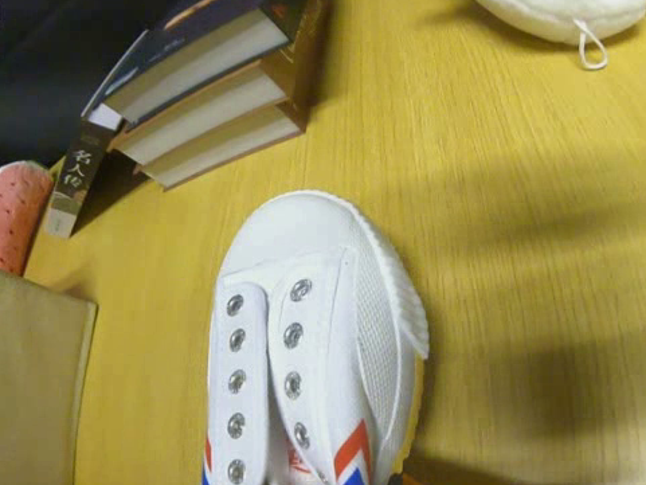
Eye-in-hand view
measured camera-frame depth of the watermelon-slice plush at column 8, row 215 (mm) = 599
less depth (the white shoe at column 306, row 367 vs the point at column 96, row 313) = white shoe at column 306, row 367
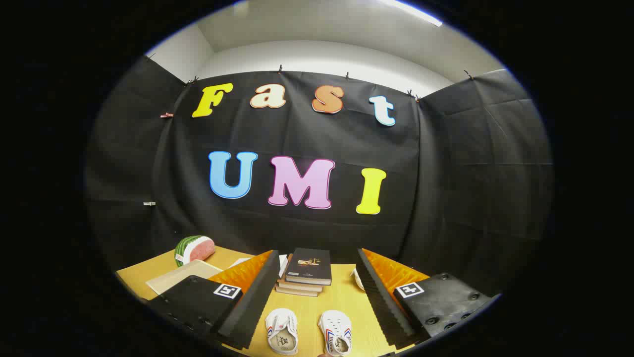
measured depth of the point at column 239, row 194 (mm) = 852
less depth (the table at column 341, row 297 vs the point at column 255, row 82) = table at column 341, row 297
